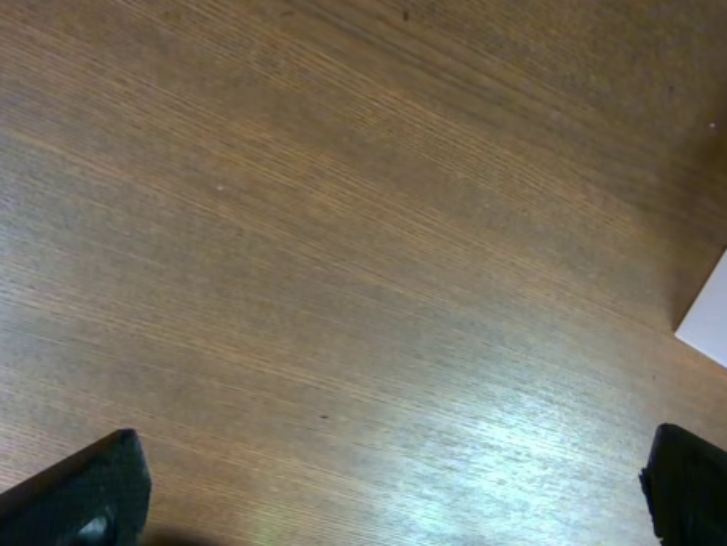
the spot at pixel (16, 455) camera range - 29.2 cm
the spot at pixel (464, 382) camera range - 31.2 cm
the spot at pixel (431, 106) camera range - 26.2 cm
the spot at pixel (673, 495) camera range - 8.3 cm
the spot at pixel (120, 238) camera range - 26.5 cm
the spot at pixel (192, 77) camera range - 24.6 cm
